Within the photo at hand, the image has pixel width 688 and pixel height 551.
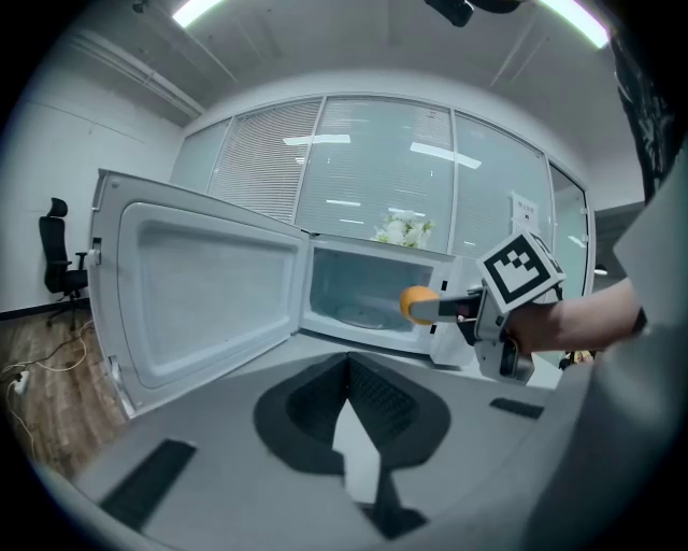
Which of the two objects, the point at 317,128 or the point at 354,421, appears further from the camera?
the point at 317,128

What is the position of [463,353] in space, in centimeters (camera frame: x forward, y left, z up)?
(29.4, -26.4, -17.6)

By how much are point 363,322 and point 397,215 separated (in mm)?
312

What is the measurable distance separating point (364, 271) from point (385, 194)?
0.738m

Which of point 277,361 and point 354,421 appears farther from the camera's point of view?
point 277,361

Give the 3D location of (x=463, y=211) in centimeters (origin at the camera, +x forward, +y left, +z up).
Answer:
(92.5, -80.9, 43.3)

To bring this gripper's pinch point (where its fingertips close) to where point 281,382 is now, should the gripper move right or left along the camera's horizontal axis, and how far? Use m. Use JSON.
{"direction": "left", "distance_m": 0.039}

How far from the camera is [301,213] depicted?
1.089m

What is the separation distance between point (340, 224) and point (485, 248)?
1.031 meters

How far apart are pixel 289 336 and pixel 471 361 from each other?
42.8 cm

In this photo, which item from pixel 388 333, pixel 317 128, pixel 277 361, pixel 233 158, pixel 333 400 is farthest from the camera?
pixel 233 158

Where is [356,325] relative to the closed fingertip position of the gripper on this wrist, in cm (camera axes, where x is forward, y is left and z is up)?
(27.9, -1.9, -7.2)

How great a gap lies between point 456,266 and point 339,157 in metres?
1.135

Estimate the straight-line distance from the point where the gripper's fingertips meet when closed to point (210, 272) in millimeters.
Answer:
193

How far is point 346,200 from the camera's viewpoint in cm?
103.7

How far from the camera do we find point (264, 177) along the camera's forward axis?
3.690ft

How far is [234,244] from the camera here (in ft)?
0.643

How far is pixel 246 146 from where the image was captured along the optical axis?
1.146 meters

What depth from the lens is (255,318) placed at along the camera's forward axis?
0.841ft

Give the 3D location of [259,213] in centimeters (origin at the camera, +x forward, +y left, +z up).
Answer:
(21.8, 12.8, 9.1)

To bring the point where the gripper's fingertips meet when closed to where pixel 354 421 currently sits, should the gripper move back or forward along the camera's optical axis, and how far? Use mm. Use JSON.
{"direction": "forward", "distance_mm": 62}

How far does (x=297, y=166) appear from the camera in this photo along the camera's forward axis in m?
1.077

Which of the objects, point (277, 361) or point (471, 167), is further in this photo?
point (471, 167)

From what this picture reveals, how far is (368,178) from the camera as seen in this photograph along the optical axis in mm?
1005

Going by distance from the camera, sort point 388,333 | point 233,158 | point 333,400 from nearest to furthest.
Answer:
1. point 333,400
2. point 388,333
3. point 233,158

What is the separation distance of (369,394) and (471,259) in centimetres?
33.3

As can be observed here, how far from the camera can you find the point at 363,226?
1032 millimetres
